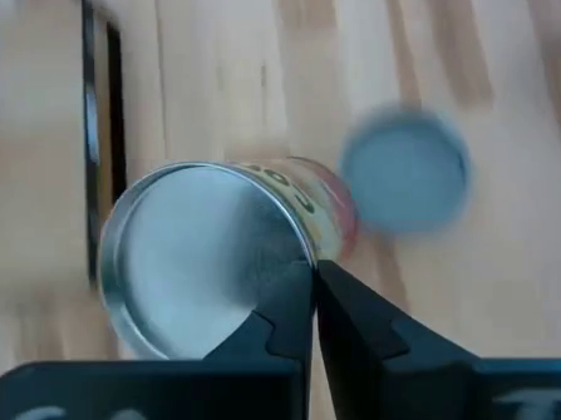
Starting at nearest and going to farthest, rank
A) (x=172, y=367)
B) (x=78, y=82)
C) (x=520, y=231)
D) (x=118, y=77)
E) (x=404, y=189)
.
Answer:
(x=172, y=367)
(x=404, y=189)
(x=520, y=231)
(x=78, y=82)
(x=118, y=77)

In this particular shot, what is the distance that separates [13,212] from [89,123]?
0.08 metres

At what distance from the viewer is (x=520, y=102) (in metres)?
0.25

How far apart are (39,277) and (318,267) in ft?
0.73

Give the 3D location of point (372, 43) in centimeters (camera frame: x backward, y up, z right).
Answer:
(-27.7, 11.4, 6.2)

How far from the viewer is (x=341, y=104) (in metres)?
0.28

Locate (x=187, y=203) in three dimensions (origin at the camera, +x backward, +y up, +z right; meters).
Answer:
(-0.126, 0.002, -0.029)

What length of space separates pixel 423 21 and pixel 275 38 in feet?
0.33

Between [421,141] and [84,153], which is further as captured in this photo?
[84,153]

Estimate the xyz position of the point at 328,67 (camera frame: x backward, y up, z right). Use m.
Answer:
(-0.281, 0.099, 0.033)

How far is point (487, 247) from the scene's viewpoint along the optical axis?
247 mm

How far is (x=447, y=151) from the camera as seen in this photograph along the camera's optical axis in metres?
0.21

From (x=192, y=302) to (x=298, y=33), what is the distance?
22.8 centimetres

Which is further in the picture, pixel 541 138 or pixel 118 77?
pixel 118 77

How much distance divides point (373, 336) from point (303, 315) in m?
0.01

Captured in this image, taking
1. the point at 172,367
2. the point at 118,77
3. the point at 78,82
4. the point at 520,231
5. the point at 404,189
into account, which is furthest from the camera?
the point at 118,77

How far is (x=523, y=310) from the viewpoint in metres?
0.24

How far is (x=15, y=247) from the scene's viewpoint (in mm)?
258

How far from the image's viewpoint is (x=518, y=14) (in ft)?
0.86

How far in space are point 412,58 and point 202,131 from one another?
15.2 cm

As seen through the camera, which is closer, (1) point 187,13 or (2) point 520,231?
(2) point 520,231

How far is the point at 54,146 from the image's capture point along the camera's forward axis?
0.26 m

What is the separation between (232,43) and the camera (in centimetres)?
29.7
